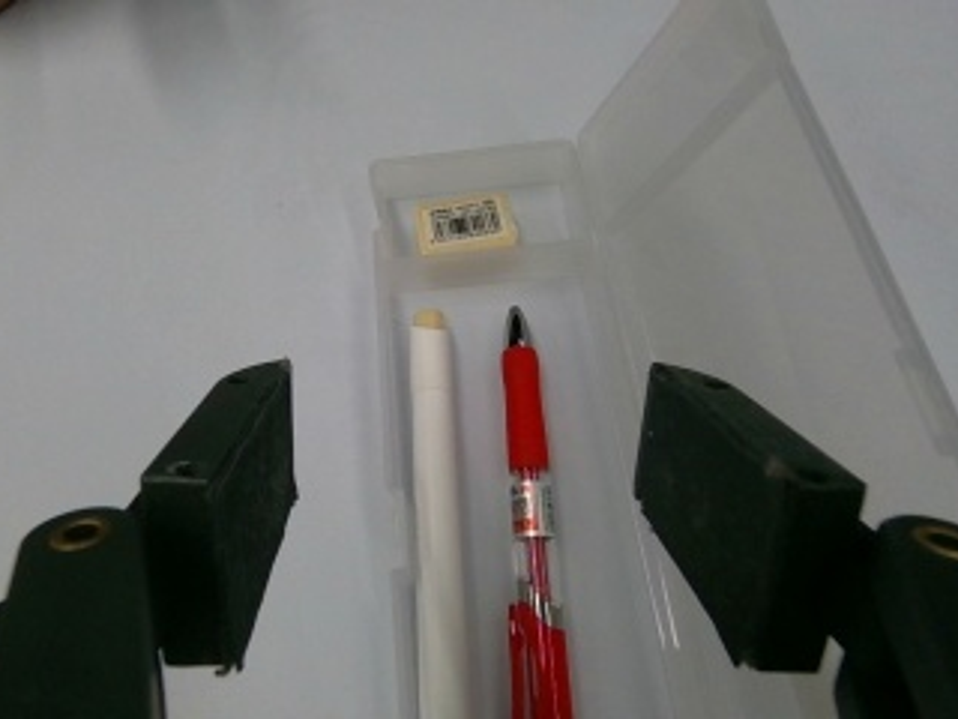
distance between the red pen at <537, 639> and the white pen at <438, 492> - 0.05 metres
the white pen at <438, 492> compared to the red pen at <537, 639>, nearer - the red pen
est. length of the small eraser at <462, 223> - 0.03 metres
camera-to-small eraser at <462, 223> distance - 0.22 metres
